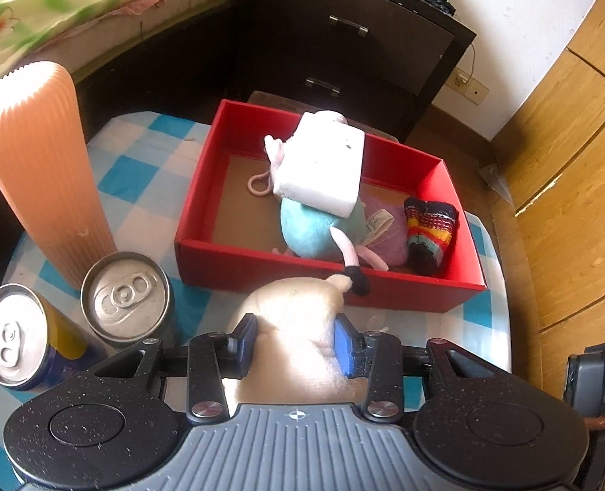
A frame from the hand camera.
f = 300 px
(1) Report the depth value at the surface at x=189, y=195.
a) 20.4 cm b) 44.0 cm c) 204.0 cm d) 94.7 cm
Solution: a
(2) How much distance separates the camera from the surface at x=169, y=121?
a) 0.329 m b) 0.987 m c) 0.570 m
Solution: a
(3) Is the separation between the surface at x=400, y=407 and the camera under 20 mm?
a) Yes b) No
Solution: b
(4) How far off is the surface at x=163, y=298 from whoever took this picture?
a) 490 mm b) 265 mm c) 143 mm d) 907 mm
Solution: c
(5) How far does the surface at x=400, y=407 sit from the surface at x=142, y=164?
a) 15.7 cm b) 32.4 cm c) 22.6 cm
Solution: b
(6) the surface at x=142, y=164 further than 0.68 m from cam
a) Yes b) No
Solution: b
